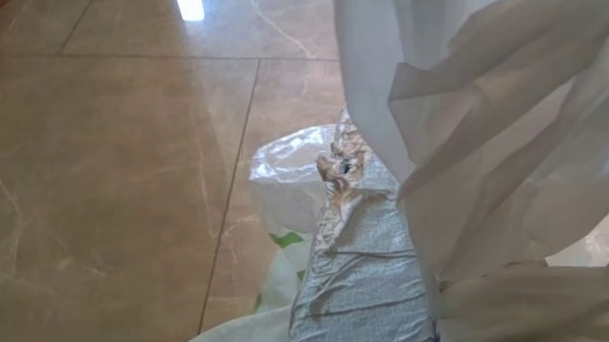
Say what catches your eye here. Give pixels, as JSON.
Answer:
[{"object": "trash bag", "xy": [501, 74]}]

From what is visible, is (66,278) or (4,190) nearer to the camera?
(66,278)

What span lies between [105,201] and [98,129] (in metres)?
0.169

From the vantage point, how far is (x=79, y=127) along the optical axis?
1.085 metres

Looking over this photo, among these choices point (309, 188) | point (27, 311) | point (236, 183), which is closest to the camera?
point (309, 188)

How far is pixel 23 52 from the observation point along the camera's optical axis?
48.70 inches

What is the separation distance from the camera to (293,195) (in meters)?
0.231

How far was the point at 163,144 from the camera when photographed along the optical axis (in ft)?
3.432

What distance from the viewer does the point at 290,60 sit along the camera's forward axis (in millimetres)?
1173

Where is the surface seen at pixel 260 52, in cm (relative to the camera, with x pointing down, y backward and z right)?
(-24.3, -119.4, -9.0)

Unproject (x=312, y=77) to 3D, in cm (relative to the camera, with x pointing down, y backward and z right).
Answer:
(-18.4, -113.7, 1.6)

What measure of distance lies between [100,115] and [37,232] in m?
0.255

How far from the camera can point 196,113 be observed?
42.97 inches

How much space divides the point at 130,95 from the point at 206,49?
0.593 ft

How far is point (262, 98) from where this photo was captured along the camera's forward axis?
1.107 m

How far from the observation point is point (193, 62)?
3.883 ft

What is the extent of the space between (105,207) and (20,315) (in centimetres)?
19.5

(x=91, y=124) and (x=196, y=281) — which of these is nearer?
(x=196, y=281)
